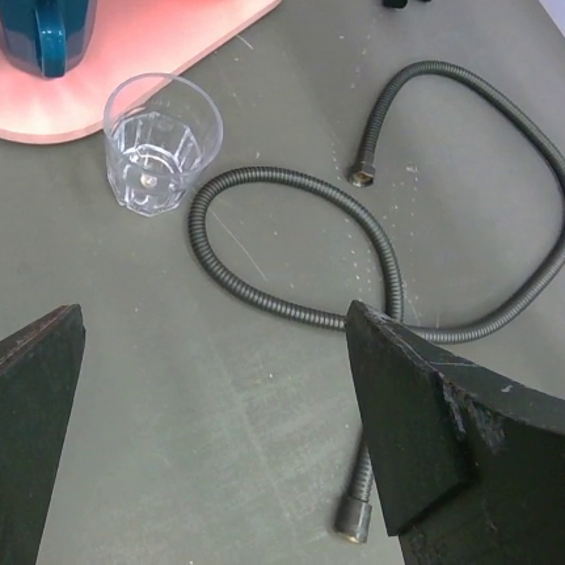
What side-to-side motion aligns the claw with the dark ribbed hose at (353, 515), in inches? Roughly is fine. 4 right
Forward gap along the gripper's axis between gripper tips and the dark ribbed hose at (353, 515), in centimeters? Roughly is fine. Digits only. 1
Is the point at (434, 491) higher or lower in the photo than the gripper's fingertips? lower
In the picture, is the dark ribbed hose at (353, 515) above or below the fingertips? below
